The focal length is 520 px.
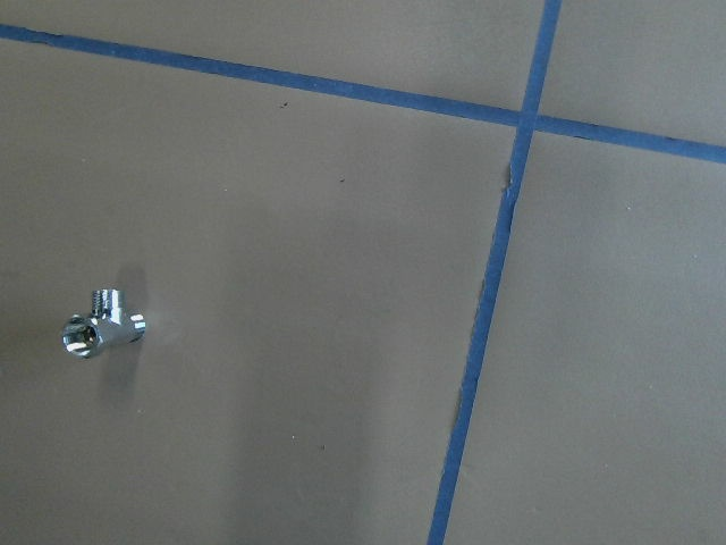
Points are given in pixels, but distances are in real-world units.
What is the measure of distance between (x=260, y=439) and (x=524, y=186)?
244 mm

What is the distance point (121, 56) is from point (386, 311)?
257mm

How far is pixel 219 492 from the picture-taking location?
14.19 inches

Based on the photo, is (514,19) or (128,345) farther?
(128,345)

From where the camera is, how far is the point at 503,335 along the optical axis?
0.34 metres

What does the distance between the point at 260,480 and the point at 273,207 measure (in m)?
0.19

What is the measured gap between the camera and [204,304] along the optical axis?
14.23 inches

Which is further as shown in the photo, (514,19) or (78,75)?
(78,75)

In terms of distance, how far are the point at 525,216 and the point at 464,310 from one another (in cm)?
7.2

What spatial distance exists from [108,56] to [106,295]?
0.17m

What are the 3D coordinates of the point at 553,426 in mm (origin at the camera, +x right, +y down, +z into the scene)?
(121, 100, 337)

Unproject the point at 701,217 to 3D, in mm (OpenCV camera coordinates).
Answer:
(211, -33, 327)

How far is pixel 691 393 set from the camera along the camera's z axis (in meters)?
0.33

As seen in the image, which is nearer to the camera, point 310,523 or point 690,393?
point 690,393

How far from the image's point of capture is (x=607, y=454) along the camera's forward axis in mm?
334

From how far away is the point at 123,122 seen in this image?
36.8 cm

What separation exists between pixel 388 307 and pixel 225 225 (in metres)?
0.12

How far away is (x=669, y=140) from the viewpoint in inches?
12.96

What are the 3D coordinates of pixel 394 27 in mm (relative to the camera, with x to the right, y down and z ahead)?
(20, -161, 348)

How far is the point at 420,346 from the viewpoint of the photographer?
34.6 centimetres

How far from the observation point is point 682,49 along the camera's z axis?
1.077ft
